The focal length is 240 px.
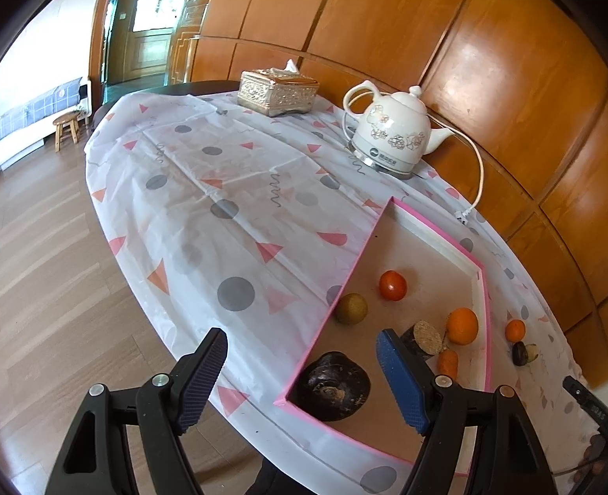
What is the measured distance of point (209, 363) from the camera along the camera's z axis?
3.30 inches

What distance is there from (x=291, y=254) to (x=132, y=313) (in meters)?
0.683

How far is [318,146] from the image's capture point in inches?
16.69

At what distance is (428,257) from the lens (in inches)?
11.98

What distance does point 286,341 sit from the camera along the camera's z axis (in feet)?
0.576

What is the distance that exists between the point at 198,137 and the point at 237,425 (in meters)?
0.401

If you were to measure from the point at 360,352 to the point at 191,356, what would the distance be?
14.5 centimetres

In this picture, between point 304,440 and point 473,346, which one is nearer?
point 304,440

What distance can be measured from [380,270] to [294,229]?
104mm

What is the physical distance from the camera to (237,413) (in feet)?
0.479

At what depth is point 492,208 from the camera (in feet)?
1.467

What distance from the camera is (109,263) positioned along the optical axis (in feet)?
2.227

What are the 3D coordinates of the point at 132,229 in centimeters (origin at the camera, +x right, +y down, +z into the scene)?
(-18.4, -2.3, 21.1)

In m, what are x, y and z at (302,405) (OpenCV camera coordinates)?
(-0.001, 0.101, 0.132)

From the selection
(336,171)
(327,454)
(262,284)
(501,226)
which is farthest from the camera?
(501,226)

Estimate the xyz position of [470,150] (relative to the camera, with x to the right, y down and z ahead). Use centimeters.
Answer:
(38.7, -23.5, 43.4)

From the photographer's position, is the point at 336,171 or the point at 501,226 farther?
the point at 501,226

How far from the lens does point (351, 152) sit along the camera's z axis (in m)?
0.477

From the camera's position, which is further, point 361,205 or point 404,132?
point 404,132

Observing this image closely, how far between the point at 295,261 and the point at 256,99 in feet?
1.442

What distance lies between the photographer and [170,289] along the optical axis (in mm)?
189

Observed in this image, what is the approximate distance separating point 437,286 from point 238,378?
255 millimetres

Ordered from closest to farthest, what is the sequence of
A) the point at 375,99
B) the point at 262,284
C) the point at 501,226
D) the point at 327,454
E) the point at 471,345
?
the point at 327,454
the point at 262,284
the point at 471,345
the point at 375,99
the point at 501,226
